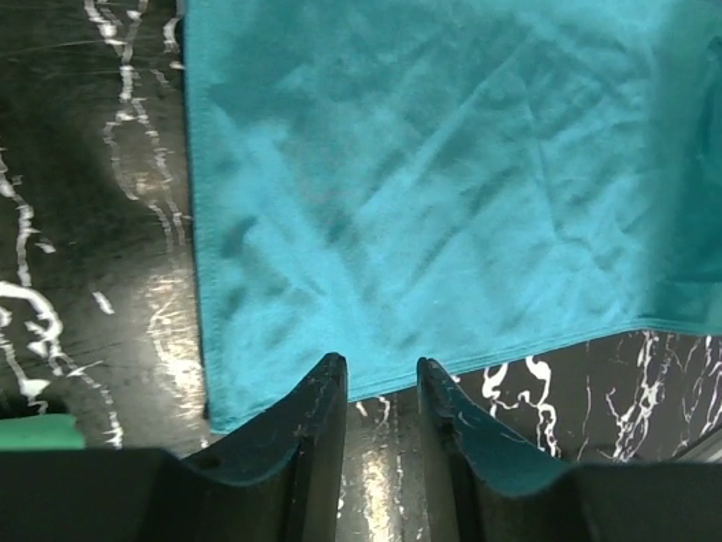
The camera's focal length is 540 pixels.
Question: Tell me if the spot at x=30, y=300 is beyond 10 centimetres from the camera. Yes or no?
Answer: Yes.

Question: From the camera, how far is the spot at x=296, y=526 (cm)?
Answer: The spot at x=296, y=526 sits about 7.0 centimetres away.

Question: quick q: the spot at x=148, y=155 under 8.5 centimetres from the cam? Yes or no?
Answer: No.

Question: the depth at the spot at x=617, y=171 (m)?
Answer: The camera is 0.353 metres from the spot at x=617, y=171.

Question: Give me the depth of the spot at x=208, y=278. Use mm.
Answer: The camera is 226 millimetres from the spot at x=208, y=278.

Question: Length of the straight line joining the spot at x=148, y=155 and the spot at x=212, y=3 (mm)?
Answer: 61 millimetres

